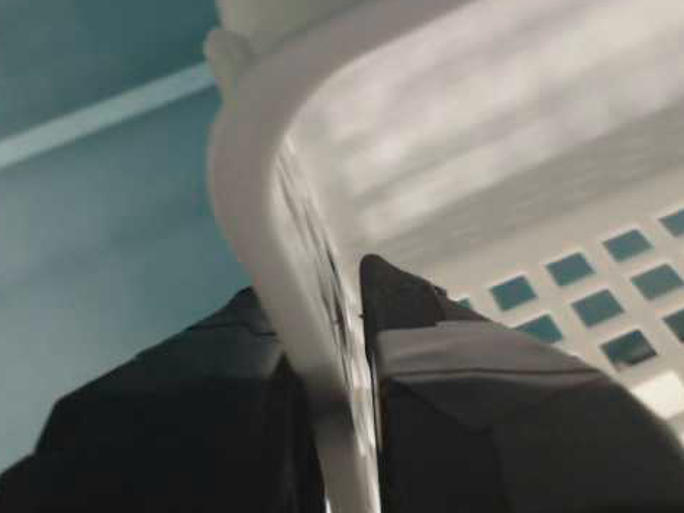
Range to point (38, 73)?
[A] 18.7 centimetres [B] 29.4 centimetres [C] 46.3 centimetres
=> C
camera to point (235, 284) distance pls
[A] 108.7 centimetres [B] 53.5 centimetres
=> B
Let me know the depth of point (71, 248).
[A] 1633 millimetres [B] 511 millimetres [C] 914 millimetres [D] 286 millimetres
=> B
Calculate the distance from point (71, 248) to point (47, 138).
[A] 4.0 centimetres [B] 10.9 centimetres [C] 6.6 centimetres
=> C
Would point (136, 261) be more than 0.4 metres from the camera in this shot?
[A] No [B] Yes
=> B
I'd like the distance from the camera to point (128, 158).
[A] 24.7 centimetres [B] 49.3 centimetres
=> B
